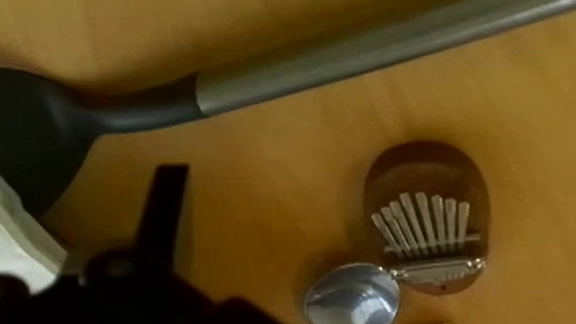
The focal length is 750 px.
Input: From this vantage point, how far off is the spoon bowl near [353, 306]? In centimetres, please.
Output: Approximately 33.9 centimetres
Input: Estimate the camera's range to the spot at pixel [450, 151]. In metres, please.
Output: Approximately 0.315 metres
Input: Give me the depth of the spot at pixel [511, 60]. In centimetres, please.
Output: Approximately 29.6 centimetres
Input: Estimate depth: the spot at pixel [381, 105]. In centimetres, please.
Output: Approximately 31.4 centimetres
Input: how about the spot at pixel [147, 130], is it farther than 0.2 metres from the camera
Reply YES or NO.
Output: YES
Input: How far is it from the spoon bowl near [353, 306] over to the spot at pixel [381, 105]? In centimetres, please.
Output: Approximately 9.1 centimetres
